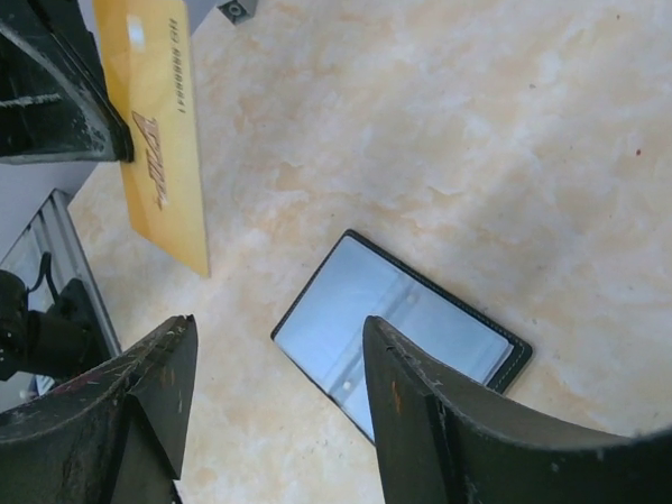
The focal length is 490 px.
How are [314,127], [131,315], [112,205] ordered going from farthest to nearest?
[112,205], [131,315], [314,127]

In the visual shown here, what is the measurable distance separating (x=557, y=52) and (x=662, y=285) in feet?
0.558

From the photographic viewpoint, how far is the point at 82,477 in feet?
0.205

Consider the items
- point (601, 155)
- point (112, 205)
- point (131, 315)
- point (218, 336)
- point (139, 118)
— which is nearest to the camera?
point (139, 118)

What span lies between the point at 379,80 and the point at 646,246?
23.9cm

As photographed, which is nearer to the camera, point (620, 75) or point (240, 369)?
point (620, 75)

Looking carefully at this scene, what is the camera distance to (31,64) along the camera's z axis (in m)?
0.179

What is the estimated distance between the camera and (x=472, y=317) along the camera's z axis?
29.6 cm

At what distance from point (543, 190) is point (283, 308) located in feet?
0.658

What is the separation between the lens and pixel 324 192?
0.402 m

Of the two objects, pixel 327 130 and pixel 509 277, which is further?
pixel 327 130

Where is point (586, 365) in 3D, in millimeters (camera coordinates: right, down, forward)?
(129, 59, 263)

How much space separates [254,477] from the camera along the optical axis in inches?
13.38

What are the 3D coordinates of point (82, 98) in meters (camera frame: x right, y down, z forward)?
(-0.088, -0.053, 0.161)

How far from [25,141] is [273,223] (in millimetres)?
239

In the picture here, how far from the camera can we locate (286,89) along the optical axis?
0.477 m

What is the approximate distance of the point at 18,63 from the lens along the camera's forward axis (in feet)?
0.604

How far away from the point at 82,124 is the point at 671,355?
11.06 inches

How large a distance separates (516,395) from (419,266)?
101mm

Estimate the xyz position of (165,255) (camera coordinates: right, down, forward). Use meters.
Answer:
(-0.177, 0.004, 0.489)

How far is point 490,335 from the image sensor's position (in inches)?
11.24

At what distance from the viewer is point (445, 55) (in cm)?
38.6

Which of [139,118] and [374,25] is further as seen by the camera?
[374,25]
